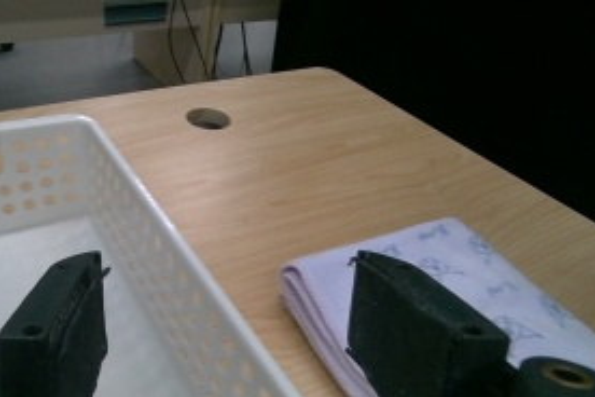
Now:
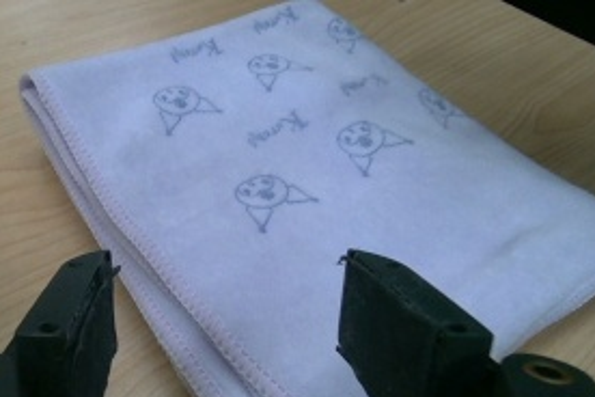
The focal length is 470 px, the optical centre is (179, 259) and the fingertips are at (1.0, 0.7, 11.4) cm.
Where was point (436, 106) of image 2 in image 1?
[553, 309]
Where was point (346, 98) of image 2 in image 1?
[491, 299]
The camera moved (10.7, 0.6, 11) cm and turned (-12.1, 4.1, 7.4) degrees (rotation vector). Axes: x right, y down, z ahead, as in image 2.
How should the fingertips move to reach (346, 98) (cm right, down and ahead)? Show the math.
Match in image 1: (491, 299)
Lens distortion: small
Corrected for the turn = (491, 299) rotated by (12.1, -4.1, -7.4) degrees = (444, 163)
Disparity in x = 444 − 346 = 98 px
Pixels from centre = 444 − 179 = 265 px
Depth = (focal length × move right − pixels from centre × move ahead) ÷ disparity = (470 × 10.7 − 265 × 11) ÷ 98 = (5029 − 2915) ÷ 98 = 2114 ÷ 98 = 21.6 cm
Right of the camera = (x − centre x) × depth ÷ focal length = (346 − 179) × 21.6 ÷ 470 = 7.7 cm
Down from the camera = (y − centre y) × depth ÷ focal length = (98 − 259) × 21.6 ÷ 470 = -7.4 cm
From the fingertips = (right, down, depth) − fingertips = (7.7, -7.4, 21.6) − (1.0, 0.7, 11.4) = (6.7, -8.1, 10.2) cm
If I closed now, would that point be between the fingertips? no
